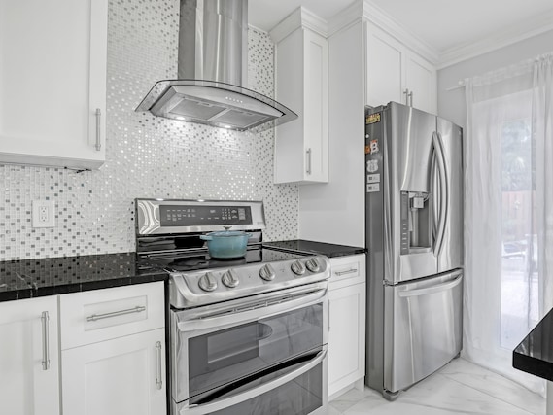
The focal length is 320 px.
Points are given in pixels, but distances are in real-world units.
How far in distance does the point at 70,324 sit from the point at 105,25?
128cm

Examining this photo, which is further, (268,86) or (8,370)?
(268,86)

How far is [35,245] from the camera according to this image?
166cm

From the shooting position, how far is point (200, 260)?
171 cm

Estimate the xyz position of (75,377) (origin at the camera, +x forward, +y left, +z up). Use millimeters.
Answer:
(1194, 723, -612)

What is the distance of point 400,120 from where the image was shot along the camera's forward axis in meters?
2.09

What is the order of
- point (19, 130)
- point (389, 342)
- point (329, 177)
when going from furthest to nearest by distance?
1. point (329, 177)
2. point (389, 342)
3. point (19, 130)

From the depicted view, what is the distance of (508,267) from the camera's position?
237cm

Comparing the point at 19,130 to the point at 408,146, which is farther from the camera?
the point at 408,146

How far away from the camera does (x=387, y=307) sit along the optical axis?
2072 millimetres

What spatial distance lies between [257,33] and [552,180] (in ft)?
7.64

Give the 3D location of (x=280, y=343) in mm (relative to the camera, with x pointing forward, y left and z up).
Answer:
(1669, -22, -699)

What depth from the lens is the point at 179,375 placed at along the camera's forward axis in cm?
135

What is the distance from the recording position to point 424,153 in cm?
225

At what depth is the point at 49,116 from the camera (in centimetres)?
137

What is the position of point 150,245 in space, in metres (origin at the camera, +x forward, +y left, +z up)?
(1.90, 0.73, -0.22)

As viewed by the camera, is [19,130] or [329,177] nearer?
[19,130]

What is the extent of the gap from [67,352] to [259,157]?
5.56 ft

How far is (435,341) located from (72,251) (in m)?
2.42

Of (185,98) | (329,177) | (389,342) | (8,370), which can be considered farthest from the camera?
(329,177)

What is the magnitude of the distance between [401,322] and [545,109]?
1.74 meters

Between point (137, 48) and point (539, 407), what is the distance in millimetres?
3301

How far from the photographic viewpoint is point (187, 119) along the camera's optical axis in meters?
2.08
